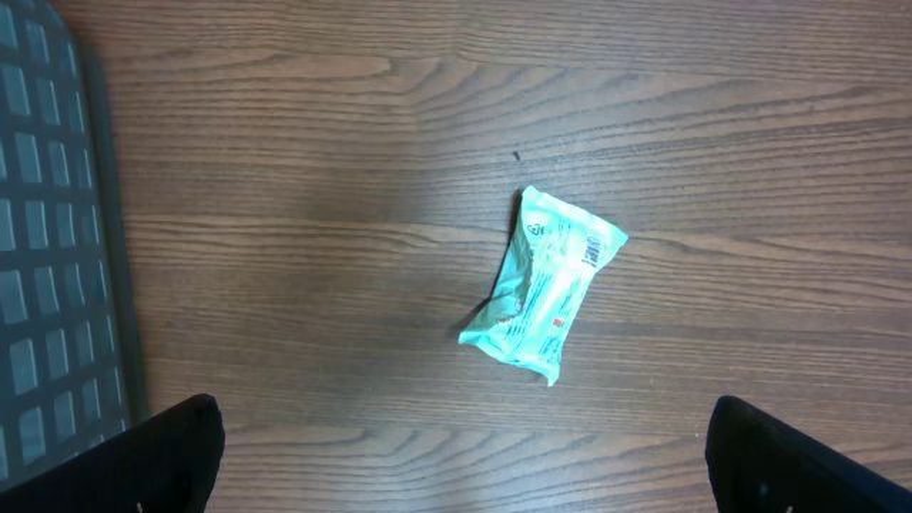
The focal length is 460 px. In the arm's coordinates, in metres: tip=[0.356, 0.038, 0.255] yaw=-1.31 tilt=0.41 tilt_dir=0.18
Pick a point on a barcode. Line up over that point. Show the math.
Barcode: at (593, 242)
Spot straight below the gripper: (445, 284)
Gap right in the image ≈ 0.105 m
Gap up in the image ≈ 0.033 m
Image right, in the arm's axes = (cos(yaw), sin(yaw)) = (cos(-1.31), sin(-1.31)) = (0.258, -0.966)
Image up, in the arm's axes = (-sin(yaw), cos(yaw)) = (0.966, 0.258)
Move = gap right × image right + gap up × image up = 0.105 × (0.258, -0.966) + 0.033 × (0.966, 0.258) = (0.059, -0.093) m
Target = tip + move = (0.356, 0.038) + (0.059, -0.093) = (0.415, -0.055) m
Distance to move = √(0.059² + (-0.093)²) = 0.110 m
Lined up to begin with (within 0.02 m)? 0.110 ≥ 0.02, so no
